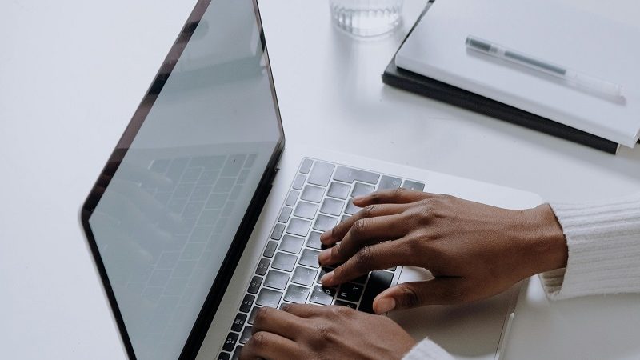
> how long is the black notebook cover located at (488, 106)
(in metres)
0.208 m
> Give the 3D distance separating the black notebook cover located at (488, 106) and the white pen located at (545, 67). (in metres)
0.058 m
> Report the longest visible dimension of the white pen located at (545, 67). (in metres)
0.139 m
